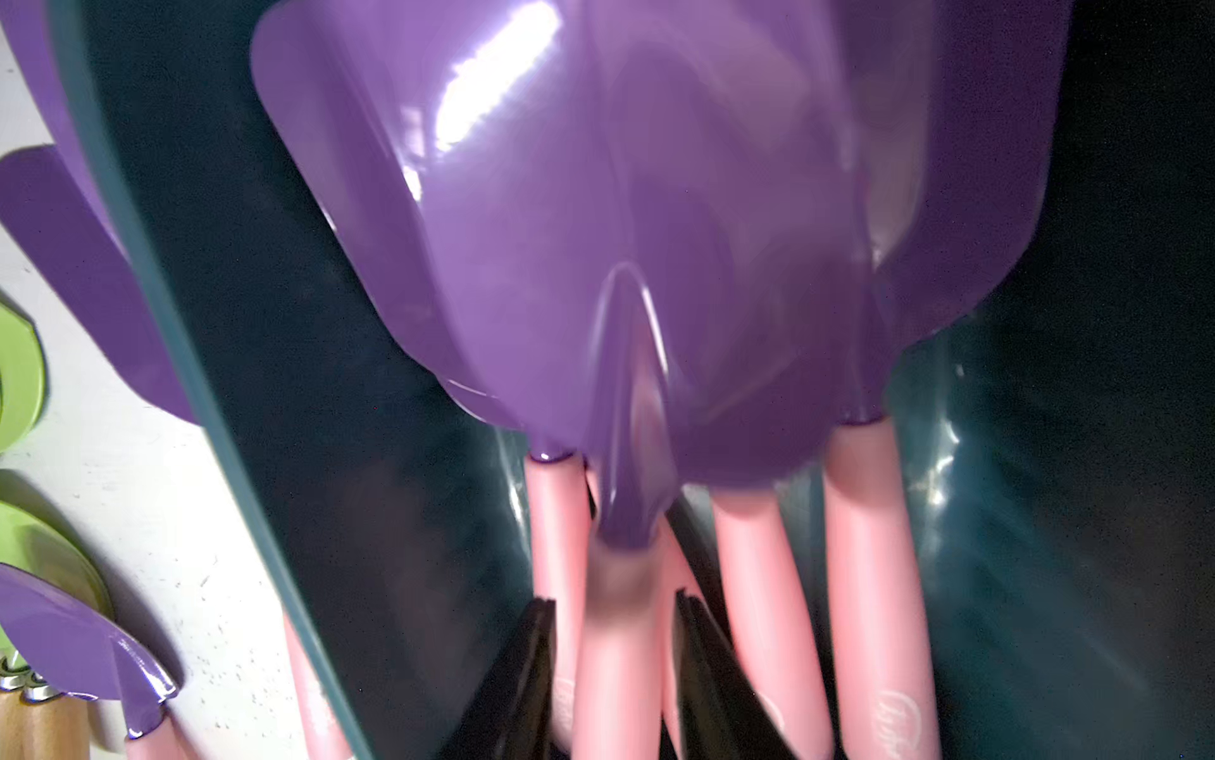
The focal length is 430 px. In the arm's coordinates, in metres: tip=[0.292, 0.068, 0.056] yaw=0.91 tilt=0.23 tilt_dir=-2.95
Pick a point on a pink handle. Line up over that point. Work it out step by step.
Pink handle: at (879, 621)
Where the gripper would land: (636, 496)
Offset right in the picture ≈ 0.061 m
Offset up in the picture ≈ -0.003 m
Picture right, in the arm's axes = (cos(yaw), sin(yaw)) = (cos(0.91), sin(0.91)) = (0.614, 0.790)
Picture up, in the arm's axes = (-sin(yaw), cos(yaw)) = (-0.790, 0.614)
Move = offset right * picture right + offset up * picture up = 0.061 * (0.614, 0.790) + (-0.003) * (-0.790, 0.614) = (0.040, 0.046) m
Goal = tip + move = (0.292, 0.068) + (0.040, 0.046) = (0.332, 0.114) m
Distance to move = sqrt(0.040^2 + 0.046^2) = 0.061 m
Already lined up (within 0.02 m)? 0.061 >= 0.02, so no
